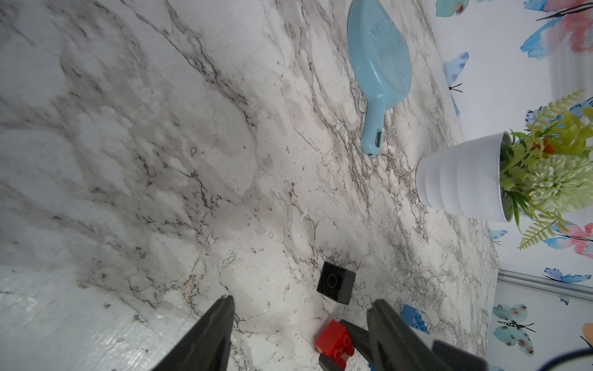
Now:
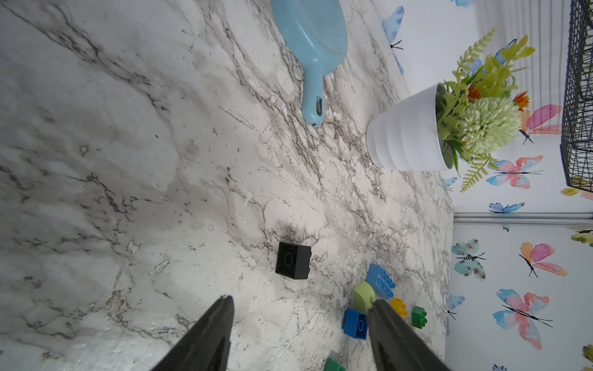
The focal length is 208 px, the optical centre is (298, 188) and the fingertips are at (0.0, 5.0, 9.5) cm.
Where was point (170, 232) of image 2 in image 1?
[240, 232]
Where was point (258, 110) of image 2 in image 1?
[324, 135]
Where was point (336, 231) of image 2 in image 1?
[376, 262]
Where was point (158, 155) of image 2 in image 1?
[242, 164]
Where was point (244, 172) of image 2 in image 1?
[305, 189]
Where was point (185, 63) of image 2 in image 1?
[275, 89]
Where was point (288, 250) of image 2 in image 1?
[332, 271]
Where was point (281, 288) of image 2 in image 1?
[319, 307]
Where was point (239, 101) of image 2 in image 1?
[310, 125]
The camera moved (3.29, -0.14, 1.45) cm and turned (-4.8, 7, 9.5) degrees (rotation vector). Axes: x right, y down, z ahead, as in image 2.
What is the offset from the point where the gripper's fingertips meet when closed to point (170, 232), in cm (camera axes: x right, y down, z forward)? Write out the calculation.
In image 1: (240, 232)
Lens distortion: small
With the camera's turn undone = (240, 232) rotated by (4.8, -7, -9.5) degrees = (220, 227)
Shift in x = 220 - 170 = 50 px
Pixels from centre = 220 - 298 = -78 px
Depth = (focal length * move right - pixels from centre * move ahead) / shift = (208 * 3.29 - (-78) * 1.45) / 50 = (684.32 - (-113.1)) / 50 = 797.42 / 50 = 15.9 cm
Right of the camera ≈ -9.8 cm
Down from the camera ≈ 3.1 cm
From the fingertips = (right, down, depth) - fingertips = (-9.8, 3.1, 15.9) - (0.0, 5.0, 9.5) = (-9.8, -1.9, 6.4) cm
Between the fingers? no
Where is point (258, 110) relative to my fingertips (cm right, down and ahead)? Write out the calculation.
In image 1: (324, 135)
Lens distortion: small
With the camera's turn undone = (324, 135) rotated by (4.8, -7, -9.5) degrees = (288, 115)
Shift in x = 288 - 258 = 30 px
Pixels from centre = 288 - 298 = -10 px
Depth = (focal length * move right - pixels from centre * move ahead) / shift = (208 * 3.29 - (-10) * 1.45) / 30 = (684.32 - (-14.5)) / 30 = 698.82 / 30 = 23.3 cm
Right of the camera ≈ -4.5 cm
Down from the camera ≈ -8.3 cm
From the fingertips = (right, down, depth) - fingertips = (-4.5, -8.3, 23.3) - (0.0, 5.0, 9.5) = (-4.5, -13.3, 13.8) cm
Between the fingers? no
